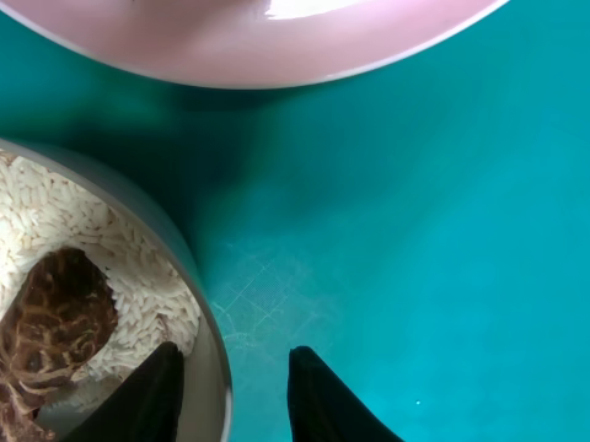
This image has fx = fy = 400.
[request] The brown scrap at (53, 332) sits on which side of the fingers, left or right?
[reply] Hmm, left.
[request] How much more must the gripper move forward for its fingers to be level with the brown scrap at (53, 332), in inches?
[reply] About 0.3 in.
